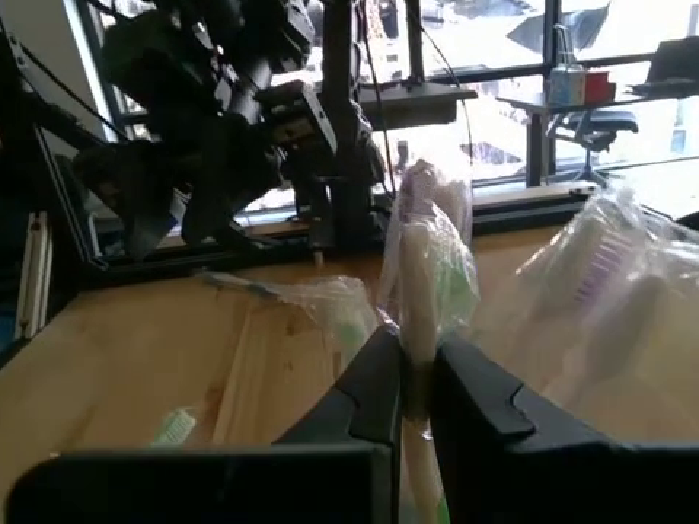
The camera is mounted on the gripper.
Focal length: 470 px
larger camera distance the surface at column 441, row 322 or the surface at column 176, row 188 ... The surface at column 176, row 188
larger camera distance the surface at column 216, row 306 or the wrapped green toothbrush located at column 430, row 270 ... The surface at column 216, row 306
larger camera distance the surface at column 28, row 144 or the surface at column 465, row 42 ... The surface at column 465, row 42
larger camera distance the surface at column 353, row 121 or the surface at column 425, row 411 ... The surface at column 353, row 121
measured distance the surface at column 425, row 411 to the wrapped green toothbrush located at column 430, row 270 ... 2.8 centimeters
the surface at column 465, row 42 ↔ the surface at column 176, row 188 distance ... 338.7 centimeters
